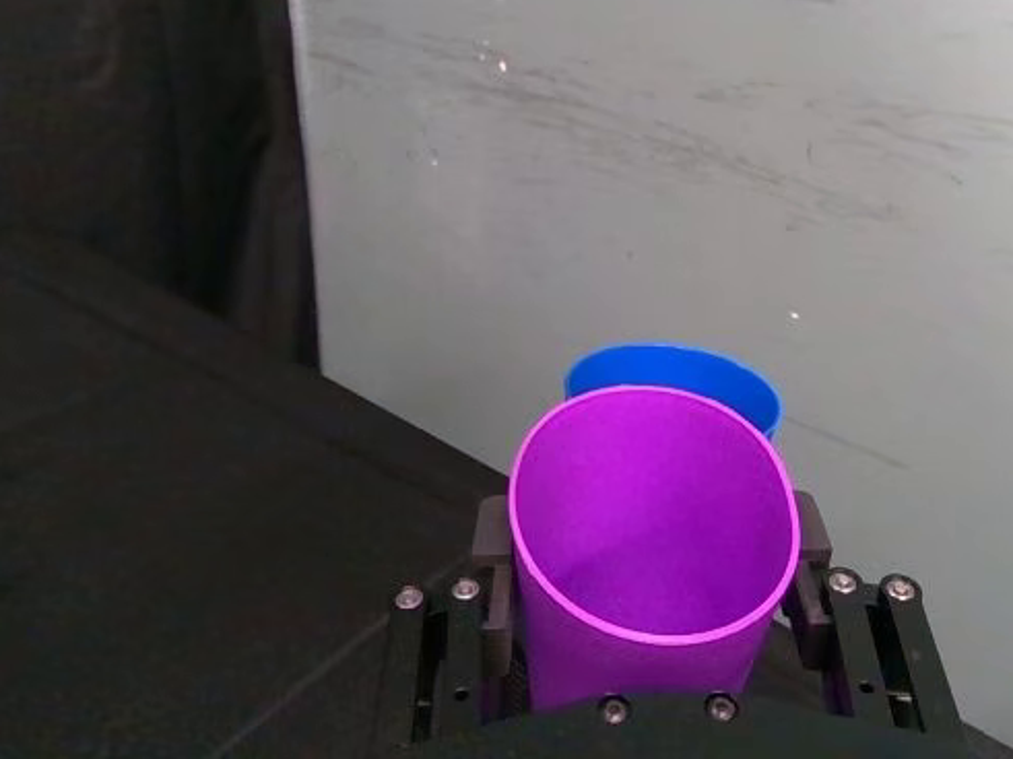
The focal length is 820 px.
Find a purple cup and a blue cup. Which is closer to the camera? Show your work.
Purple cup: at (655, 520), depth ≈ 17.5 cm
Blue cup: at (663, 366), depth ≈ 26.8 cm
Depths: 17.5 < 26.8
Closer to the camera: purple cup
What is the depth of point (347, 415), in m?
0.52
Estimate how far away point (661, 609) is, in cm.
18.2
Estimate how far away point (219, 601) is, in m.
0.37
